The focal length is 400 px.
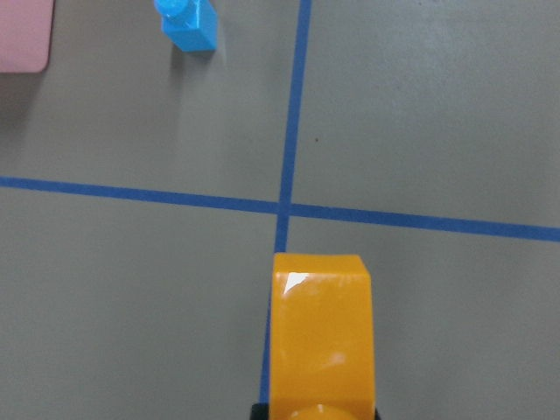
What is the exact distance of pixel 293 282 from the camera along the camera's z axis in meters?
0.12

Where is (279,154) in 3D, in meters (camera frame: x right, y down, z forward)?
(-0.001, -0.048, 0.358)

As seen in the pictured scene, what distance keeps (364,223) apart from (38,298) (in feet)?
1.08

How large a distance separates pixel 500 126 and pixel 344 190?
0.13 meters

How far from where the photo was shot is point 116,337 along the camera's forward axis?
1.254 ft

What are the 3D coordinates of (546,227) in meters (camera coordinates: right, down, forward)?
(0.202, 0.014, 0.307)

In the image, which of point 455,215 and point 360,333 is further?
point 455,215

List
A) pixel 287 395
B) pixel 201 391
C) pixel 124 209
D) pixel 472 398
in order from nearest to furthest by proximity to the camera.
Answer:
pixel 287 395 < pixel 472 398 < pixel 201 391 < pixel 124 209

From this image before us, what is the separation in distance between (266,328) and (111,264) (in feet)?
0.53

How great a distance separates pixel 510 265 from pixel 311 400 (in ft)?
0.85

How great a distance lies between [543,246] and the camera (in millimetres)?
307

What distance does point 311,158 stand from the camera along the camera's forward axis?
1.153ft

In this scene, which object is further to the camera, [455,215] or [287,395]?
[455,215]

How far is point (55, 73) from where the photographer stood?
406 millimetres

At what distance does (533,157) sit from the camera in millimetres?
313

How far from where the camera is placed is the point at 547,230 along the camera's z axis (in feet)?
1.01

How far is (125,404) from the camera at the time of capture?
0.38 metres

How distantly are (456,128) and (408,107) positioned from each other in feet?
0.14

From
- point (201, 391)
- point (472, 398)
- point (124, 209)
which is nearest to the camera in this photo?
point (472, 398)

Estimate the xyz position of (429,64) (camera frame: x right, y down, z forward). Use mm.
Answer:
(123, -120, 335)

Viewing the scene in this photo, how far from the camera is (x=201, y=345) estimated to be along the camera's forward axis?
0.36m

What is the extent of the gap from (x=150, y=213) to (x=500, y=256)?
30.4 cm

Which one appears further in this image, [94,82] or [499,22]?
[94,82]
